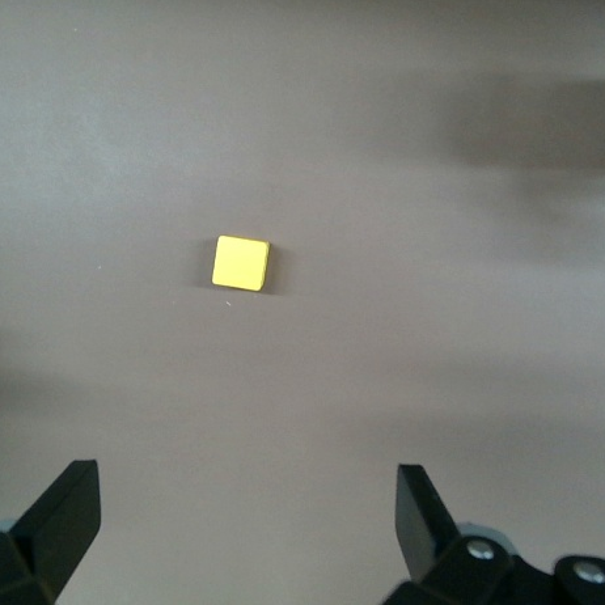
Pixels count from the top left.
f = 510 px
Q1. Is the fingertip distance to the yellow block at x=241, y=262 shorter than 20 centimeters? Write 1 for yes and 0 for no.
A1. 0

